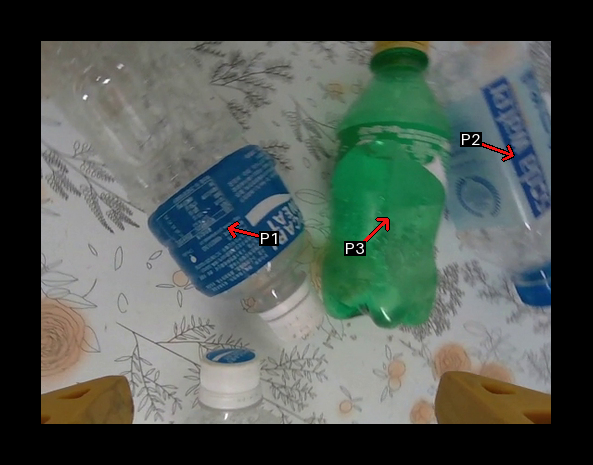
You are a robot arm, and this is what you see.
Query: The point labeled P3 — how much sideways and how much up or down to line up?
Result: Go 2.0 inches to the right and 0.5 inches up.
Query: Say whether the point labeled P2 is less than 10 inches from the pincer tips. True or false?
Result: true
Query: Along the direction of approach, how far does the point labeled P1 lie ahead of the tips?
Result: That'd be 2.8 inches.
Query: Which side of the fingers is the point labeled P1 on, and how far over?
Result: Approximately 0.9 inches to the left.
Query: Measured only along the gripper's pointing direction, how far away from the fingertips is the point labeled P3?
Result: Around 3.9 inches forward.
